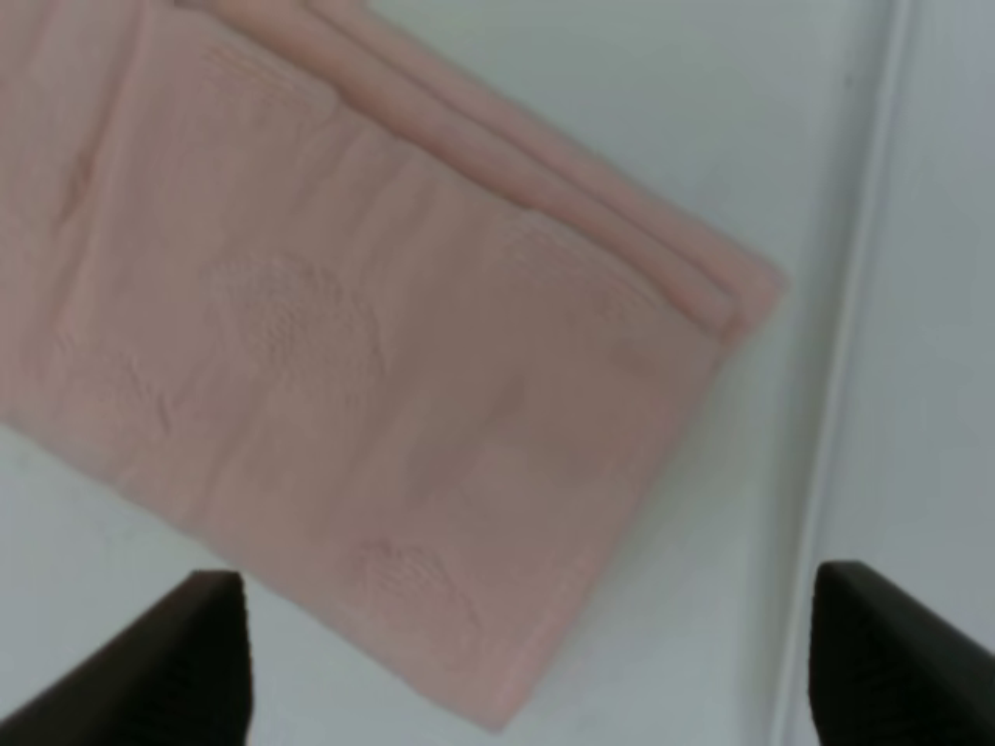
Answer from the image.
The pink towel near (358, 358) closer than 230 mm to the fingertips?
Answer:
yes
